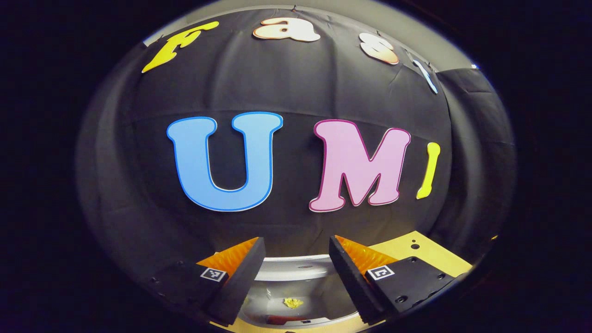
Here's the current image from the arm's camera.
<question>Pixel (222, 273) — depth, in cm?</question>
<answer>6.2 cm</answer>
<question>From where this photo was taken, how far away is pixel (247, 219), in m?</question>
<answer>0.433 m</answer>
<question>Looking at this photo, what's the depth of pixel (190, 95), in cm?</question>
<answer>28.3 cm</answer>
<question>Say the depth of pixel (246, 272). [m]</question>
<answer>0.079 m</answer>
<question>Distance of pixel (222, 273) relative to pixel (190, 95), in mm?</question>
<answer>461 mm</answer>
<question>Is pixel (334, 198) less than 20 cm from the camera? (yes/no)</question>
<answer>no</answer>
